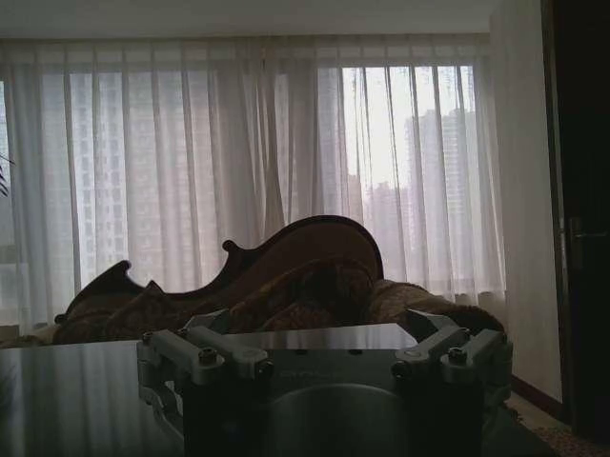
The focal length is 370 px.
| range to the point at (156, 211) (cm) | 246 |
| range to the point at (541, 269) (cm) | 183 |
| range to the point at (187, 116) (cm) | 248 |
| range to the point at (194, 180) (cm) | 248 |
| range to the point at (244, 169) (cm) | 251 |
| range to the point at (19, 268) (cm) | 240 |
